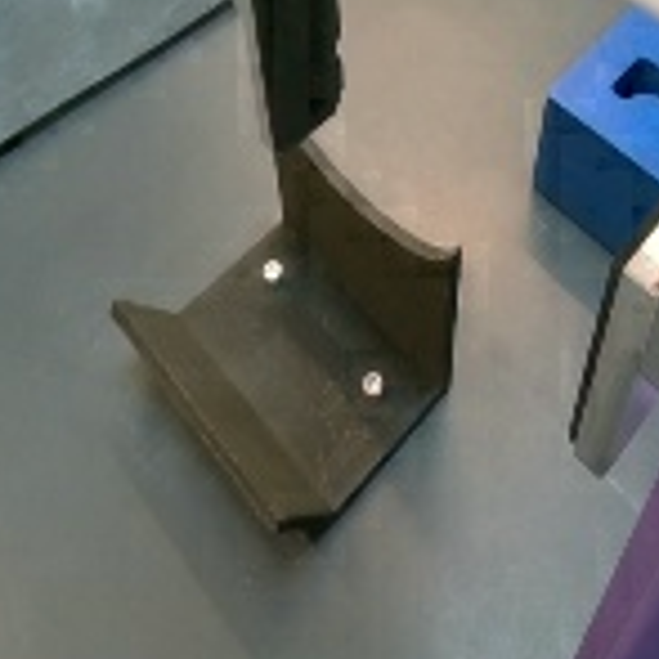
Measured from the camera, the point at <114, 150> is 17.3 inches away.
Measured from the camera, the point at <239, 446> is 11.9 inches away.
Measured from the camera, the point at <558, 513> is 12.0 inches away.
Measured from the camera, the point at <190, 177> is 16.7 inches away.
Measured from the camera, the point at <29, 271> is 15.7 inches away.
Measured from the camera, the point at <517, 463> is 12.5 inches away.
